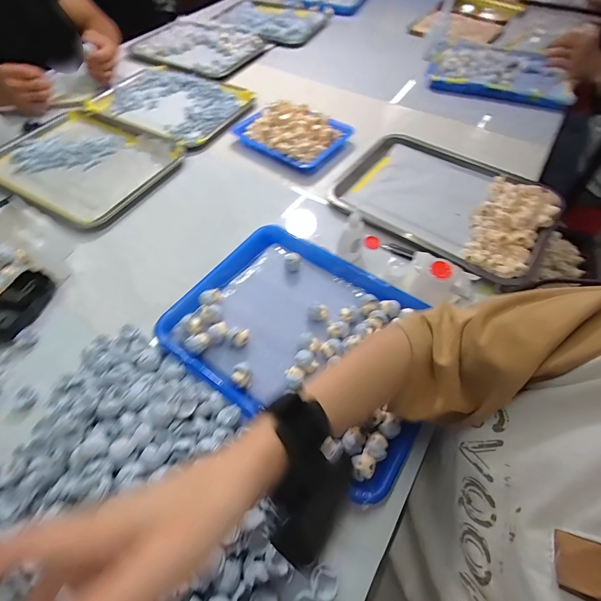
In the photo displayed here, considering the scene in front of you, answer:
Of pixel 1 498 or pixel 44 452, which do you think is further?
pixel 44 452

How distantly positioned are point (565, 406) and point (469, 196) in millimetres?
477

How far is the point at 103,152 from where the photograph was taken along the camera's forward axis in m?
0.629

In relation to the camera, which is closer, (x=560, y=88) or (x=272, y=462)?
(x=272, y=462)

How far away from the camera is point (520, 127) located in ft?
2.581

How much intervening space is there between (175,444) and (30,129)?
79.1cm

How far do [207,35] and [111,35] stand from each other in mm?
294

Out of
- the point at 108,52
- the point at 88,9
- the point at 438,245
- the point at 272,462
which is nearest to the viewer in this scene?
the point at 272,462

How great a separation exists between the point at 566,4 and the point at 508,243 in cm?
124.8

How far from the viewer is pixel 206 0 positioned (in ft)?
3.911

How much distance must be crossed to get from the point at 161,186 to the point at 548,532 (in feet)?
2.213

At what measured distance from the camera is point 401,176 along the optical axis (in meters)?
0.587

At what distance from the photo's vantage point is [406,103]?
3.430 ft

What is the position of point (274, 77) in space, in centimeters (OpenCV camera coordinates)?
(-7.9, -67.2, 90.9)

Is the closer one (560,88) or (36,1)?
(560,88)

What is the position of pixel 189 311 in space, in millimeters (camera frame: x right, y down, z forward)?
(-151, 15, 413)

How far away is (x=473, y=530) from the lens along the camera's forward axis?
0.226m

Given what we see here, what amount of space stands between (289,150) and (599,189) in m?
0.947

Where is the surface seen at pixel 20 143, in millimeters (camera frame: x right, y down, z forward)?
(-574, -321, 619)

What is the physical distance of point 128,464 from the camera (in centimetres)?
29.0

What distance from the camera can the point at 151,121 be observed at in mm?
687

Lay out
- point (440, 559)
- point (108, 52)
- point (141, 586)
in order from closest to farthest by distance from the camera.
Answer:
1. point (141, 586)
2. point (440, 559)
3. point (108, 52)

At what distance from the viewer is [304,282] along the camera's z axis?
0.453m
